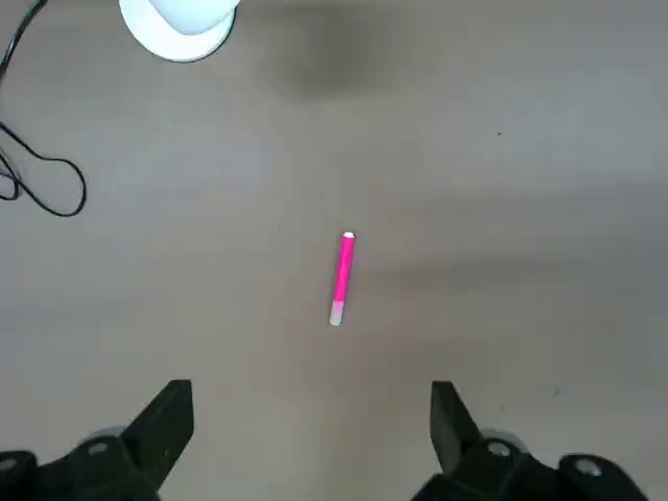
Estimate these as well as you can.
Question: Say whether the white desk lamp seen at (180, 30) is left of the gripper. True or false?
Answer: true

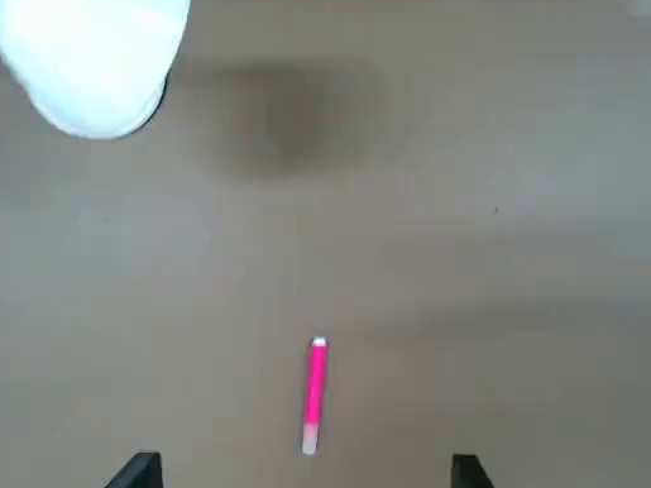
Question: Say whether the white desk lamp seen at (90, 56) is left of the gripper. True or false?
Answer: true

